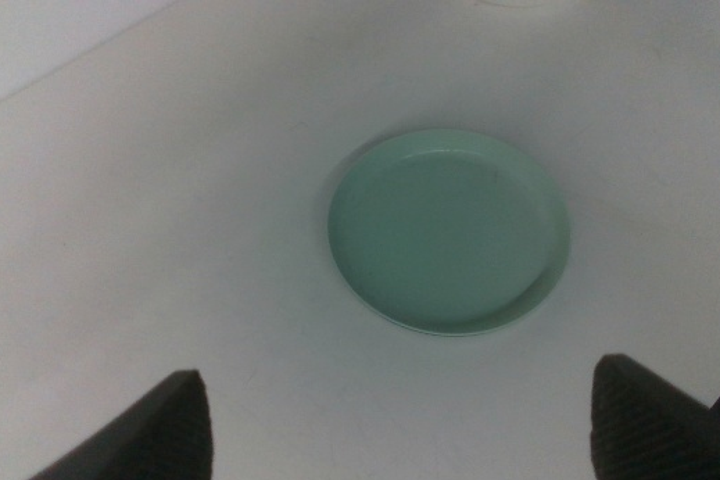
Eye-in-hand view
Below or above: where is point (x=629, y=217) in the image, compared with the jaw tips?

above

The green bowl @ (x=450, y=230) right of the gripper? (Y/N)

Y

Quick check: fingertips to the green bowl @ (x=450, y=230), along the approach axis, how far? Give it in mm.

370

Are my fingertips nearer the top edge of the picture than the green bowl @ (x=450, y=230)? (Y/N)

N

